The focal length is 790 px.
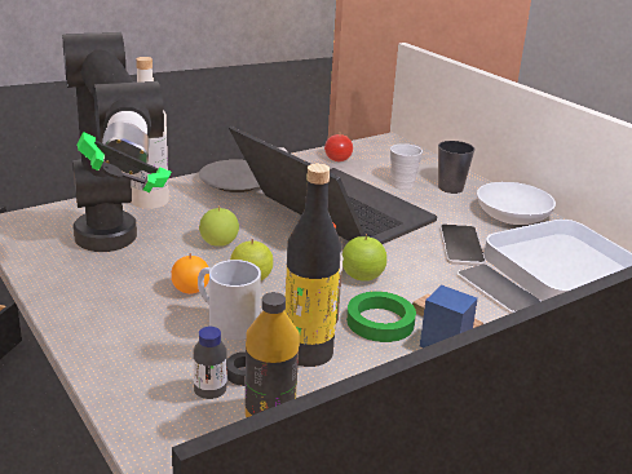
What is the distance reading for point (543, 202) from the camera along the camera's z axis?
5.426 ft

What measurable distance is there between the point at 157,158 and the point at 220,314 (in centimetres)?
47.3

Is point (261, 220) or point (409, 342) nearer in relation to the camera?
point (409, 342)

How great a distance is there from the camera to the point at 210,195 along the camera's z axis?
65.25 inches

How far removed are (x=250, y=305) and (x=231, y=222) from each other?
280 millimetres

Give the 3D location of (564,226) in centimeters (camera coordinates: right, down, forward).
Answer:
(48.8, -2.1, 157.0)

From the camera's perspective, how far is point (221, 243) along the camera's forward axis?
144.3 cm

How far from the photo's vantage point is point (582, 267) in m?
1.463

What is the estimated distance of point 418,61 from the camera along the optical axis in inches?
75.04

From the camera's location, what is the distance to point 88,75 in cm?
122.9

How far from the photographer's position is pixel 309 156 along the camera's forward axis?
73.74 inches

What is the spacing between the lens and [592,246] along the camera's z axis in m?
1.534

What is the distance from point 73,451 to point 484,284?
1155 mm

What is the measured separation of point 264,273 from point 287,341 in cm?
35.1

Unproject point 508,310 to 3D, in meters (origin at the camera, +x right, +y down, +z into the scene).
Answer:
(0.317, 0.121, 1.319)

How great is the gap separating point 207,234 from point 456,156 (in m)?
0.578

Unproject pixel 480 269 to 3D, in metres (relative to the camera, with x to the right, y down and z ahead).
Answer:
(0.294, 0.057, 1.428)

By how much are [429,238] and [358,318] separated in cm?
35.9

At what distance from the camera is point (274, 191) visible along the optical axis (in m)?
1.613
